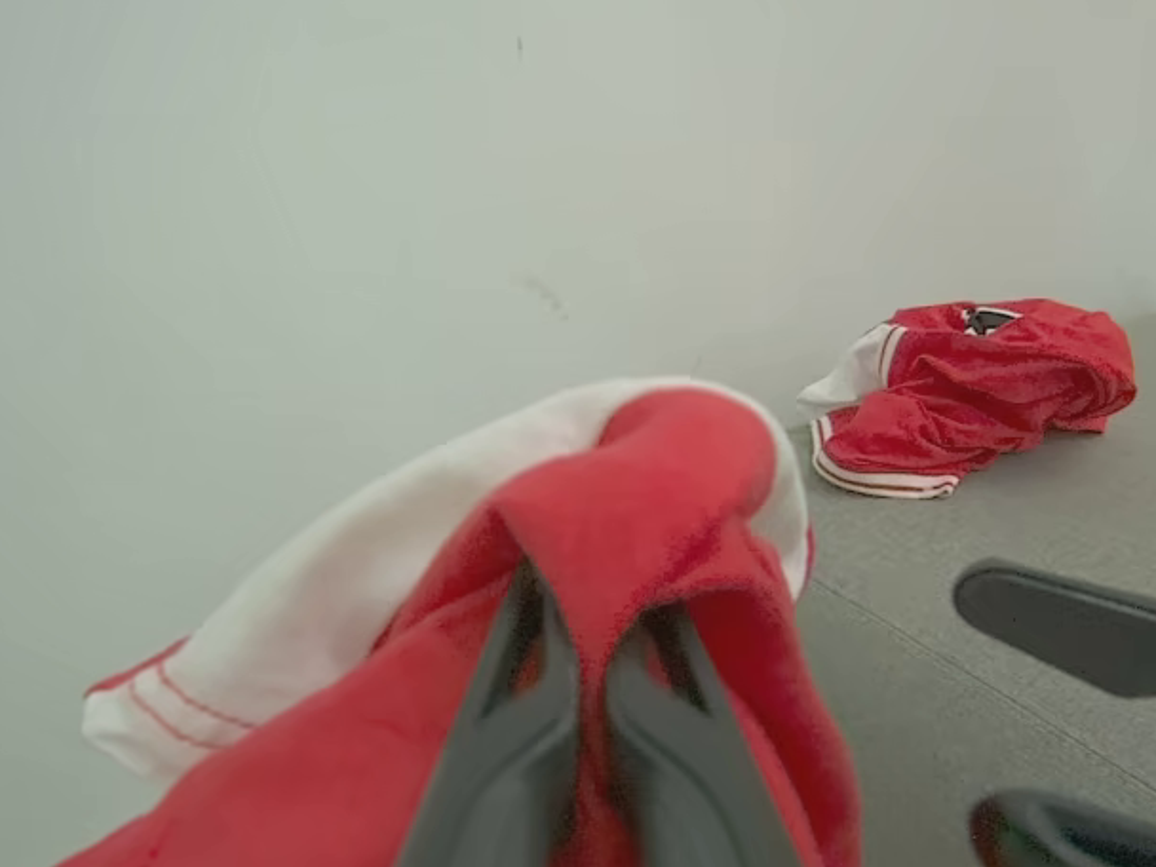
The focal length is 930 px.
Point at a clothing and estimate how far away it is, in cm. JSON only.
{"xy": [970, 377], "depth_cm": 56.7}
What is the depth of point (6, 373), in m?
0.499
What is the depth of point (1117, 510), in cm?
55.7
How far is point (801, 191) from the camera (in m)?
0.794
